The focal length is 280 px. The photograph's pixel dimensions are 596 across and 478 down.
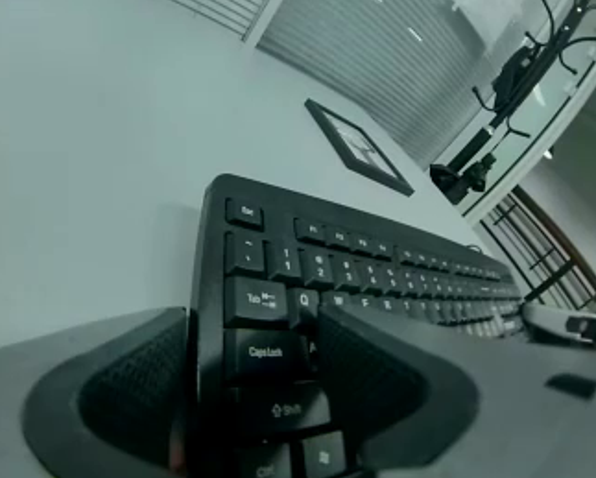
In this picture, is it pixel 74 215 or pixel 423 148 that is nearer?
pixel 74 215

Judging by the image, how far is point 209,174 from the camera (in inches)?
7.11

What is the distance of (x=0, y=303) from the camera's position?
6.6 centimetres

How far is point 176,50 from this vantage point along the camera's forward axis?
287mm

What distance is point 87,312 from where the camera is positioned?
8.8 centimetres

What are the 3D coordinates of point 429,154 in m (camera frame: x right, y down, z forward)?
(0.628, -0.370, 1.236)

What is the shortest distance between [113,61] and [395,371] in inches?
11.83

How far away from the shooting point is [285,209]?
14.0 cm

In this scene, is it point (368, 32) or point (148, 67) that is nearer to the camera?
point (148, 67)

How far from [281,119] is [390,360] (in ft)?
1.055

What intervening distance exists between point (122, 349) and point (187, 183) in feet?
0.379

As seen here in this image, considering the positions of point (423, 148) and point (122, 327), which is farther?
point (423, 148)

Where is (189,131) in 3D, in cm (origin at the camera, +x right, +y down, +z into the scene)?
(-8.6, -8.3, 19.6)

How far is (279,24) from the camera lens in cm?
59.8

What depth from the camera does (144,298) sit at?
0.351 feet

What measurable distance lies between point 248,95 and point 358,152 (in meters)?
0.192

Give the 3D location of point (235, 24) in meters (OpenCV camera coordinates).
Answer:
(-0.146, -0.543, 0.556)

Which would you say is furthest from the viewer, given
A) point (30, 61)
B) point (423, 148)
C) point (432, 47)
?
point (423, 148)

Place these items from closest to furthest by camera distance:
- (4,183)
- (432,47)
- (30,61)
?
(4,183) < (30,61) < (432,47)

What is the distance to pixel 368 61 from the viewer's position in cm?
77.0

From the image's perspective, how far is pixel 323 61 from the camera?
0.729 m

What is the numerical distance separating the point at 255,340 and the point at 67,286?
0.077 meters

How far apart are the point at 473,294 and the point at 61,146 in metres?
0.296
